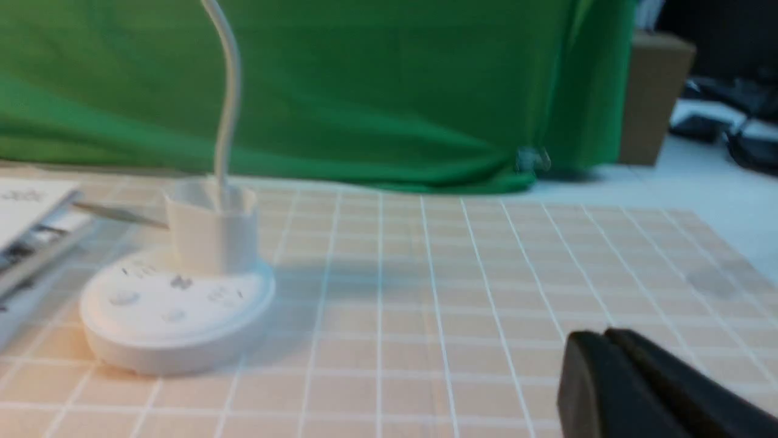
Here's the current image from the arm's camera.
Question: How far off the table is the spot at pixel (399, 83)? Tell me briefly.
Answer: It's 12.2cm up.

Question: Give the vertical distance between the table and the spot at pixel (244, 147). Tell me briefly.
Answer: It's 3.5cm up.

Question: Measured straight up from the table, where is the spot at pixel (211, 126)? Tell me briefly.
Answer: Its height is 5.9cm.

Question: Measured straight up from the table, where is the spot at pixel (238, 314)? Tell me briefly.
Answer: Its height is 2.9cm.

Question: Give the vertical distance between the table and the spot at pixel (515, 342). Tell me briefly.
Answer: It's 0.0cm up.

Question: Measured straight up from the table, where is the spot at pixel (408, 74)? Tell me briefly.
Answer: It's 13.3cm up.

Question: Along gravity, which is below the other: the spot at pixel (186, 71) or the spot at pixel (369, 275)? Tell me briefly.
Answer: It's the spot at pixel (369, 275).

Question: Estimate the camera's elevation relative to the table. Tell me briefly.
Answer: The camera is at 27.6cm.

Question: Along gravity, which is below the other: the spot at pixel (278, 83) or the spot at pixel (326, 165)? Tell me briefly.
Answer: The spot at pixel (326, 165) is lower.

